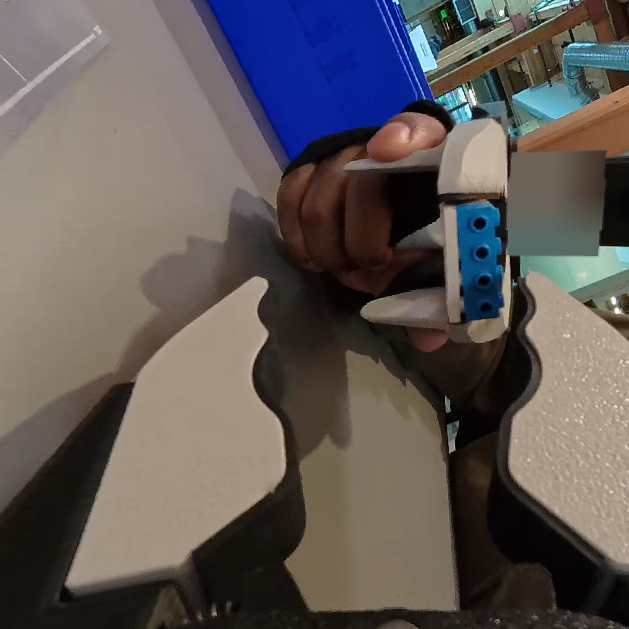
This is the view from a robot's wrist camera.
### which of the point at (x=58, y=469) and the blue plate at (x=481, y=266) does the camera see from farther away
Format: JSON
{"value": "blue plate at (x=481, y=266)"}

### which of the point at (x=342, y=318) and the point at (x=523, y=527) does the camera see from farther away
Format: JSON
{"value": "point at (x=342, y=318)"}

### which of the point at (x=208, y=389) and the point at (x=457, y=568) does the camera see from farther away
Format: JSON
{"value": "point at (x=457, y=568)"}

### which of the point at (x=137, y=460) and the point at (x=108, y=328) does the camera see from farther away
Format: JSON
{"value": "point at (x=108, y=328)"}

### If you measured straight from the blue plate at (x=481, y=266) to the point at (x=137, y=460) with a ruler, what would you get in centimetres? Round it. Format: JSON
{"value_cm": 9}

